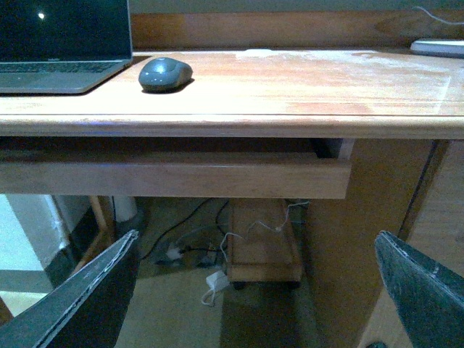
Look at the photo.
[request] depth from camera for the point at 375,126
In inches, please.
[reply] roughly 11.8 inches
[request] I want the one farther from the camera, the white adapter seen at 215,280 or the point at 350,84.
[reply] the white adapter seen at 215,280
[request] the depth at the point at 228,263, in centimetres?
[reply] roughly 106.9 centimetres
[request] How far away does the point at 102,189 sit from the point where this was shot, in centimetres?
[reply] roughly 36.8 centimetres
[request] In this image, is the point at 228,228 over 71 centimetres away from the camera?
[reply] yep
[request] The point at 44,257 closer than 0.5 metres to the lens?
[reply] nope
